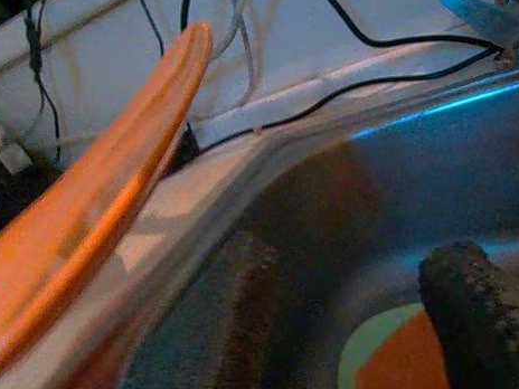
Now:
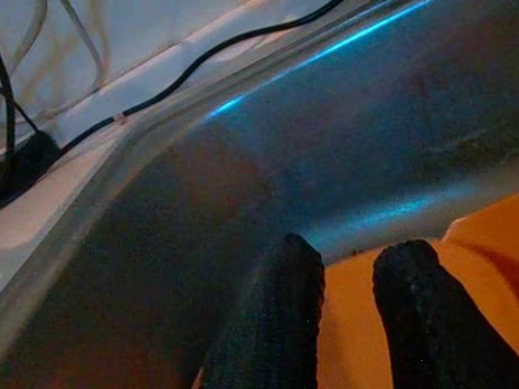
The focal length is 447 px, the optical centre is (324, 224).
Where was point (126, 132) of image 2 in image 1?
[266, 143]
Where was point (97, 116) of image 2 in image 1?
[239, 126]
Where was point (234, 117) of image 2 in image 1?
[362, 146]
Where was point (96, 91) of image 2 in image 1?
[242, 105]
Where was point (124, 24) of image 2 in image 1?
[280, 56]
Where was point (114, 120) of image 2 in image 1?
[253, 131]
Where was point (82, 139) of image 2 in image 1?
[222, 142]
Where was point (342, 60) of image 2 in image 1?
[464, 114]
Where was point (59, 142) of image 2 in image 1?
[200, 142]
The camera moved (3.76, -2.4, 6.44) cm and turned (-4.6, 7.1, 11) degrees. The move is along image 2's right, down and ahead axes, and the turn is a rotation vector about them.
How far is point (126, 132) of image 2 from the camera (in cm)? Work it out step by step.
Match in image 1: (266, 143)
Lens distortion: small
Without the rotation = (266, 143) rotated by (4.6, -7.1, -11) degrees = (188, 121)
Shift in x = 188 - 126 = 62 px
Pixels from centre = 188 - 324 = -136 px
Depth = (focal length × move right - pixels from centre × move ahead) / shift = (447 × 3.76 - (-136) × 6.44) / 62 = (1680.72 - (-875.84)) / 62 = 2556.56 / 62 = 41.2 cm
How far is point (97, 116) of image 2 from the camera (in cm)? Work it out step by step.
Match in image 1: (239, 126)
Lens distortion: small
Without the rotation = (239, 126) rotated by (4.6, -7.1, -11) degrees = (156, 108)
Shift in x = 156 - 97 = 59 px
Pixels from centre = 156 - 324 = -168 px
Depth = (focal length × move right - pixels from centre × move ahead) / shift = (447 × 3.76 - (-168) × 6.44) / 59 = (1680.72 - (-1081.92)) / 59 = 2762.64 / 59 = 46.8 cm
